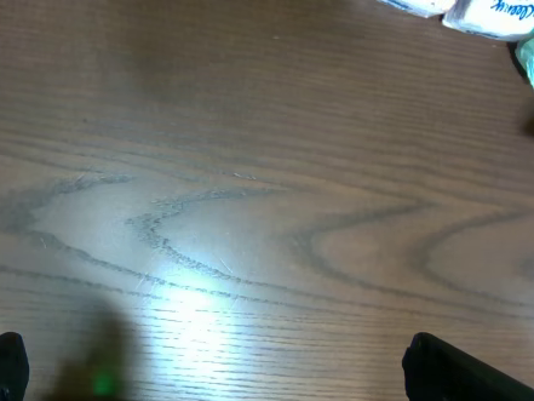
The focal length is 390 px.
The lateral and vertical move bringing the gripper in line with the packet near (506, 19) is 18.1 cm to the right and 7.7 cm up.
The camera is separated from the packet near (506, 19) by 23.8 cm.
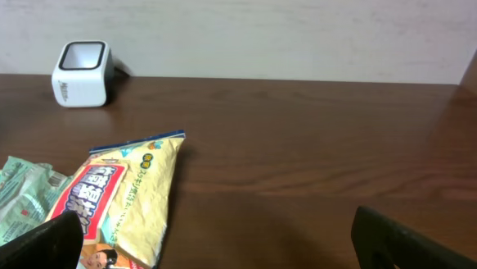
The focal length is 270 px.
The camera is separated from the barcode by 29.3 cm.
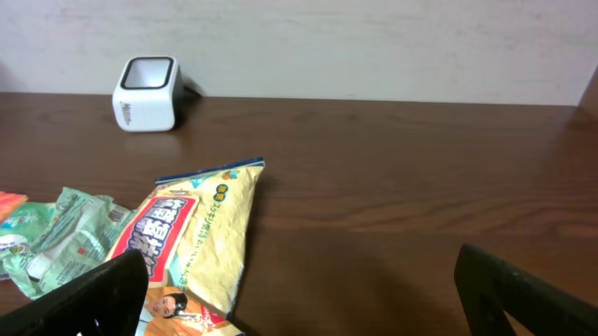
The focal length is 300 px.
The camera is separated from the teal packet near (69, 250) by 23.7 cm.
